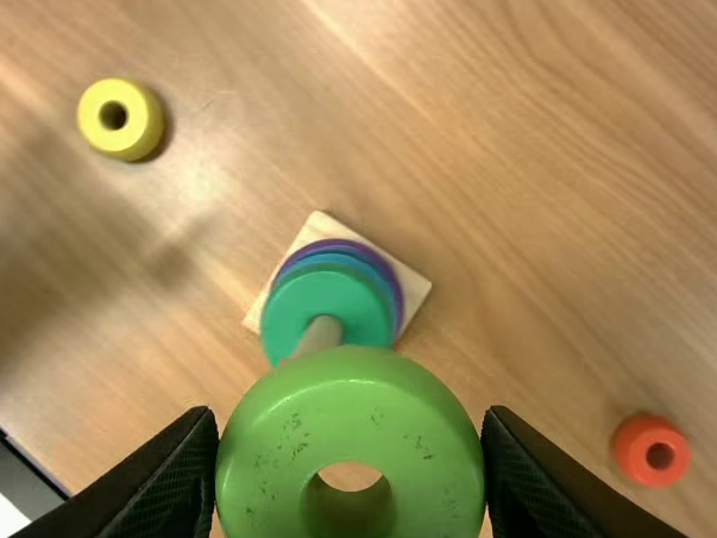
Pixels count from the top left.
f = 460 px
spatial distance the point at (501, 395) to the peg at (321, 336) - 163 mm
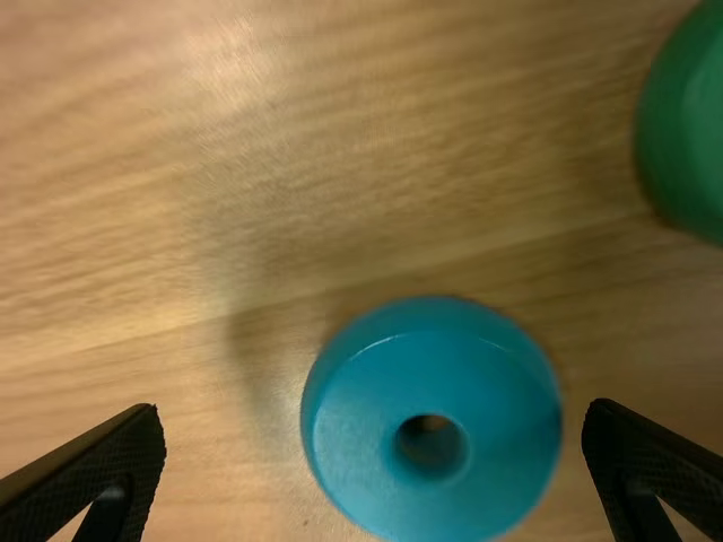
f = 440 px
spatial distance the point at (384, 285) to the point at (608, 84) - 69 mm
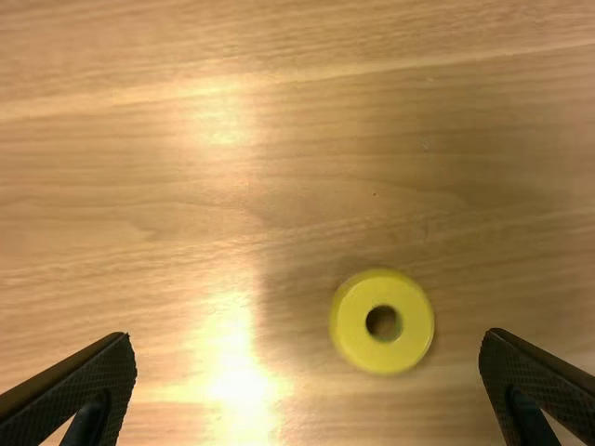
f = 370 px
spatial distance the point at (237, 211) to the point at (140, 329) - 81 mm
